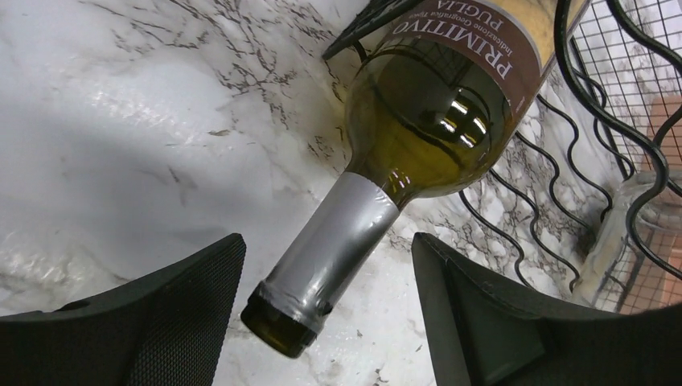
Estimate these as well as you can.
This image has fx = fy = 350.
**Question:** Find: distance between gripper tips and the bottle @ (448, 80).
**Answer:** 8 cm.

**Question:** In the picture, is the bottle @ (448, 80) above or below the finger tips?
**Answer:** Above.

